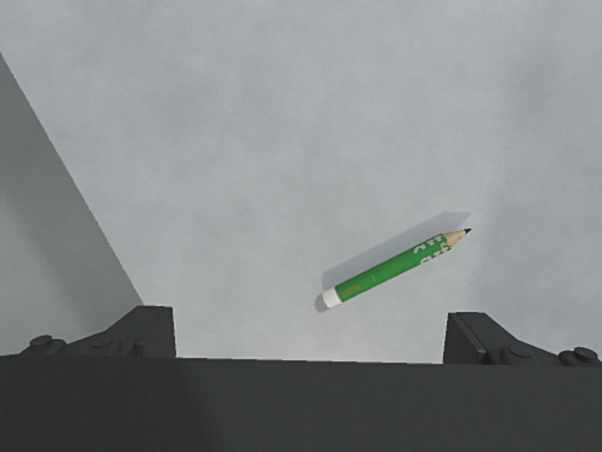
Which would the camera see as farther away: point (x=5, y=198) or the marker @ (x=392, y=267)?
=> point (x=5, y=198)
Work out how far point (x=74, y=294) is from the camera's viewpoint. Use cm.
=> 103.0
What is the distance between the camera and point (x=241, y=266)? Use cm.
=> 26.1
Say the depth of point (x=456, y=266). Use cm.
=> 25.0
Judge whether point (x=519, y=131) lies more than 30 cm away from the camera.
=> No
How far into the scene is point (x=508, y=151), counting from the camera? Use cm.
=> 23.0
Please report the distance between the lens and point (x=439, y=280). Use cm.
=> 25.3
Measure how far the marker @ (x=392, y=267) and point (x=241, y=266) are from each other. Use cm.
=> 10.3
